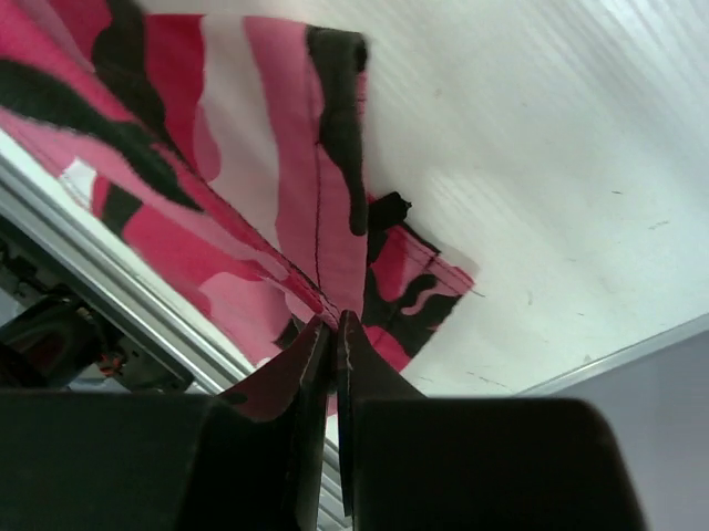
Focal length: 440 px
The spot at pixel column 422, row 340: more than 0.5 meters from the lens or not? Reply YES or NO. Answer: NO.
Find the depth of the spot at pixel column 280, row 189. No need to be exact. Answer: About 0.23 meters.
How far back from the lens is the spot at pixel column 360, row 258? No need to be exact. Answer: About 0.23 meters.
Relative to the camera, is the spot at pixel column 125, row 356 farther off than the spot at pixel column 659, row 434? Reply YES or NO. Answer: YES.
The spot at pixel column 244, row 342: more than 0.17 meters from the lens or not? Reply YES or NO. Answer: YES.
In this image, is the spot at pixel column 79, row 311 over 0.8 meters away from the camera? Reply YES or NO. Answer: NO.
distance from the spot at pixel column 79, row 311 to the spot at pixel column 280, row 189? No need to be exact. Answer: About 0.21 meters.
